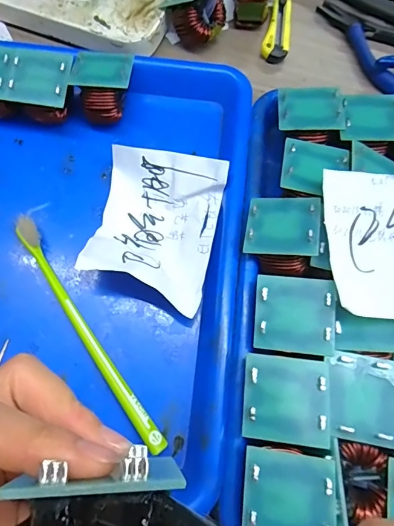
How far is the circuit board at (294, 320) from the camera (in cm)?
23.6
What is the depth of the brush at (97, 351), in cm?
27.3
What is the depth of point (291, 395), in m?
0.215
